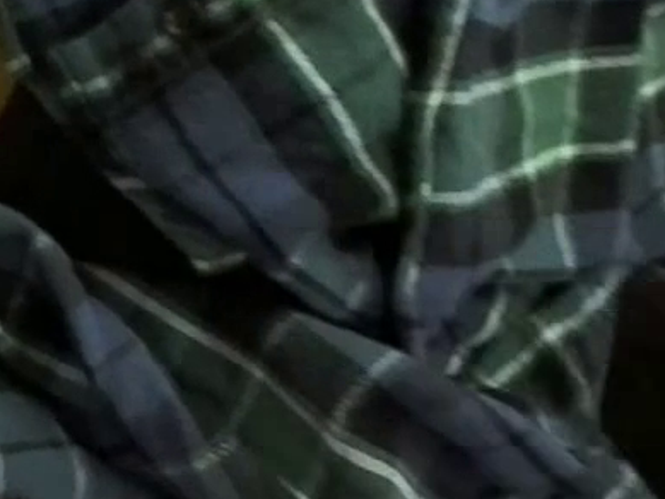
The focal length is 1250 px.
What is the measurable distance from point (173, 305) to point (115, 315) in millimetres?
21

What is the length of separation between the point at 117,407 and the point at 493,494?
13.5cm

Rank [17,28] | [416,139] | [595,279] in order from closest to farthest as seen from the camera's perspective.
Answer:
[17,28], [416,139], [595,279]

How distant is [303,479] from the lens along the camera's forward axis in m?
0.380

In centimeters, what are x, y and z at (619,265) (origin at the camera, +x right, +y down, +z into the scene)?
(10.8, 0.6, 52.6)

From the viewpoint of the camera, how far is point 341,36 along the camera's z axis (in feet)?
1.200

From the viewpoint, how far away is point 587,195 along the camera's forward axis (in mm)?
497

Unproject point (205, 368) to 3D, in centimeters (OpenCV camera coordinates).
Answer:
(-3.8, 3.6, 37.7)

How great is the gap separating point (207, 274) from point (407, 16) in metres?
0.097

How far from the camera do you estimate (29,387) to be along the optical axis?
358mm

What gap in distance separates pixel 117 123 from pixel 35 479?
0.101 m

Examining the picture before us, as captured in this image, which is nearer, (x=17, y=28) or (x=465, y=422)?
(x=17, y=28)

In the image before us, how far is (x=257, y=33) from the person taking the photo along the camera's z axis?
0.346 meters

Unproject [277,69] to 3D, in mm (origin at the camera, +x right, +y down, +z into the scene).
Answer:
(-15, -50, 354)

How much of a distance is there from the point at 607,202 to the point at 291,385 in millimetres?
174

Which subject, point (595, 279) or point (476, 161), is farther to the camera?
point (595, 279)

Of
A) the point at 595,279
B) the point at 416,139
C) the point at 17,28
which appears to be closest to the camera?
the point at 17,28

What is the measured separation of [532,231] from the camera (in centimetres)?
47.1

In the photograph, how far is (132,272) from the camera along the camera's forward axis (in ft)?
1.254

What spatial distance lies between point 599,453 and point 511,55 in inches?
5.58

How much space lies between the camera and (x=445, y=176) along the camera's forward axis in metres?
0.407

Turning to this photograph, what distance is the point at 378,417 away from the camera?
1.287ft
